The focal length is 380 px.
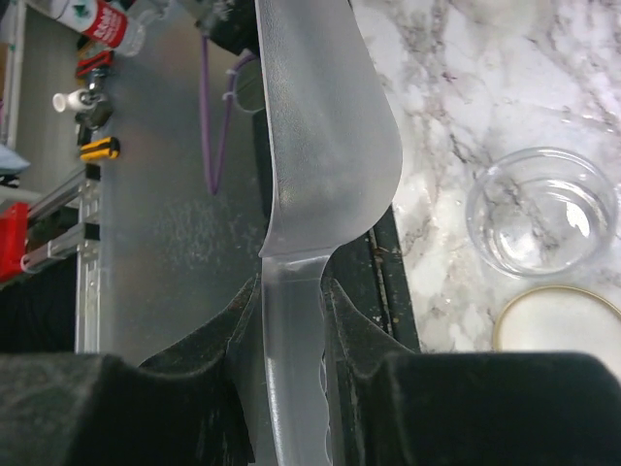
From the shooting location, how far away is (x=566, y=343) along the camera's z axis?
26.1 cm

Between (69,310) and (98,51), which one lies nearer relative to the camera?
(98,51)

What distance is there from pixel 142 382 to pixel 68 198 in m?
0.855

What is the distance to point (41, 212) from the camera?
0.809 metres

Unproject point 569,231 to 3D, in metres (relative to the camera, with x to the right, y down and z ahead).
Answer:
(0.183, -0.003, 0.269)

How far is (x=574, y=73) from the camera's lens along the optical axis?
0.282 meters

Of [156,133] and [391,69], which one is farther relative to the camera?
[156,133]

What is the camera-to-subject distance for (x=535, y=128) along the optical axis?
11.50 inches

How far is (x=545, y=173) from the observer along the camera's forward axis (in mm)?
283

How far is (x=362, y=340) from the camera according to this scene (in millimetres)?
84

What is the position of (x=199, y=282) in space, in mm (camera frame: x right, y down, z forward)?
(-148, 61, 493)

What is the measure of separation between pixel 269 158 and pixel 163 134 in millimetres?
246

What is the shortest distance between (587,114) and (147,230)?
56.0 centimetres

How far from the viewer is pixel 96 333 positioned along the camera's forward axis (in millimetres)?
633

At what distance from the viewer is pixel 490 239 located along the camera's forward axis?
30.0cm

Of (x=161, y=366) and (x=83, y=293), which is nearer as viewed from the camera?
(x=161, y=366)

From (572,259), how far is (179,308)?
44.5cm

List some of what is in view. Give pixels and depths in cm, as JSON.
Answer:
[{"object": "round gold lid", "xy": [558, 315], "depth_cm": 26.6}]
